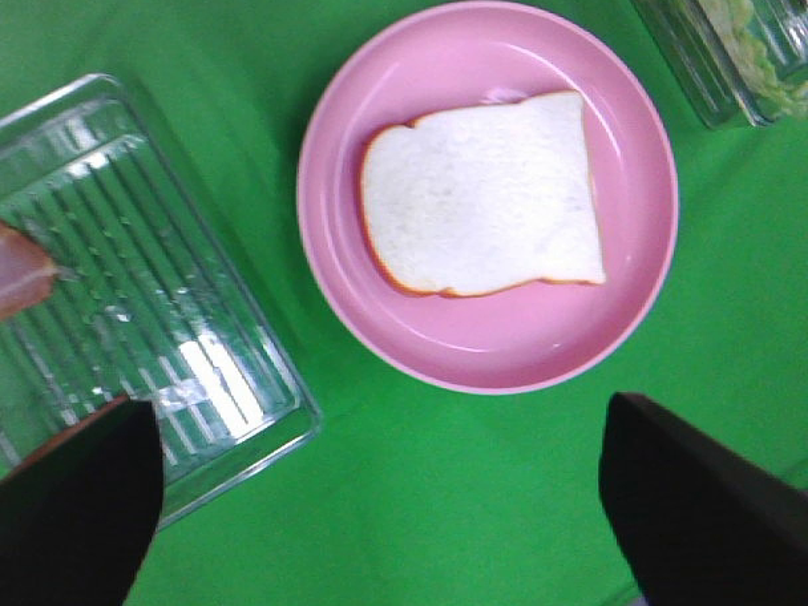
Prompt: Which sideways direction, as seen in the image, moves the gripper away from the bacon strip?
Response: right

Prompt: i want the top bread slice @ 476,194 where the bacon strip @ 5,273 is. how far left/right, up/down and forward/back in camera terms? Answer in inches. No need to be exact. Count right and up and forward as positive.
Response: -10, -2, -1

